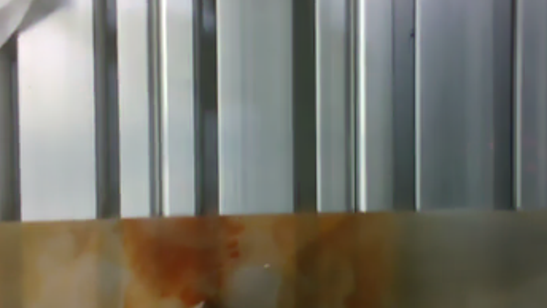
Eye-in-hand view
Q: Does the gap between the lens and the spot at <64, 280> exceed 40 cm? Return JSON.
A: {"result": false}
